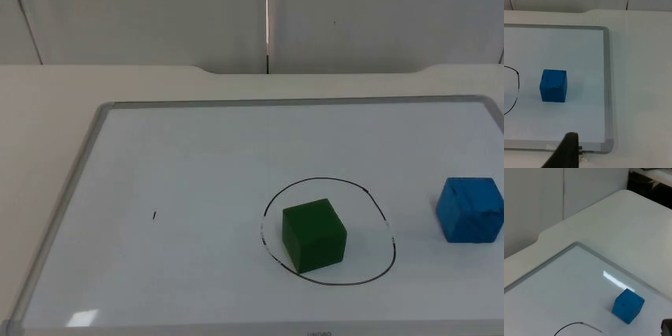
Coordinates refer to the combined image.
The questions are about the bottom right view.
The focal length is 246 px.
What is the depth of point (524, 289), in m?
0.61
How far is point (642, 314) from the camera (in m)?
0.60
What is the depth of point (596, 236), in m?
0.82
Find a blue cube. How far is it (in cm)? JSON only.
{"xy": [627, 306], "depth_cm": 54.7}
